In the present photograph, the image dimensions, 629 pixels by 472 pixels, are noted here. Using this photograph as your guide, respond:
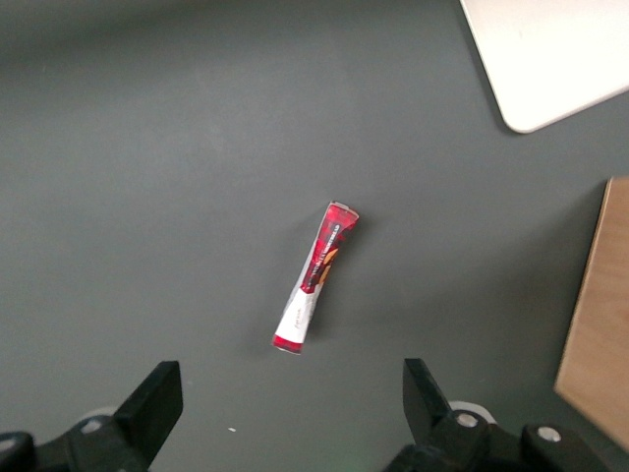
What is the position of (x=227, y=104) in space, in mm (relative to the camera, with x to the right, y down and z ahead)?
(-136, -206, 575)

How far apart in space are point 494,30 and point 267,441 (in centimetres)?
74.7

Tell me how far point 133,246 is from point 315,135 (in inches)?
13.37

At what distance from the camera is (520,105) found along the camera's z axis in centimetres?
56.8

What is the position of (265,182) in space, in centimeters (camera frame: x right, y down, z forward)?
(-8.0, -9.1, 59.2)

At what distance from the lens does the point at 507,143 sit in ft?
1.902

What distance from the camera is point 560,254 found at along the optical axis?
0.604 m

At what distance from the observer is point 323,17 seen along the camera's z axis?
55.6cm

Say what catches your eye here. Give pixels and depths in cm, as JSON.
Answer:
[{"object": "tray", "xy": [579, 88], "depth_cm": 56.4}]

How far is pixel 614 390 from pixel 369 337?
340mm

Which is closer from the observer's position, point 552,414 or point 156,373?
point 156,373

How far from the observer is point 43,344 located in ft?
2.080

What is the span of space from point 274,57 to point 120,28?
23.2cm

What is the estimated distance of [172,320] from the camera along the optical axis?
0.626 m

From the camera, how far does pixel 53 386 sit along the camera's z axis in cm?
64.5

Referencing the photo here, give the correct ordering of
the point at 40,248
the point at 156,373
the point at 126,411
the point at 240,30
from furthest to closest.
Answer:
1. the point at 40,248
2. the point at 240,30
3. the point at 156,373
4. the point at 126,411

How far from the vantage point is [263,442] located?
0.659m

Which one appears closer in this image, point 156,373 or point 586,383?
point 156,373
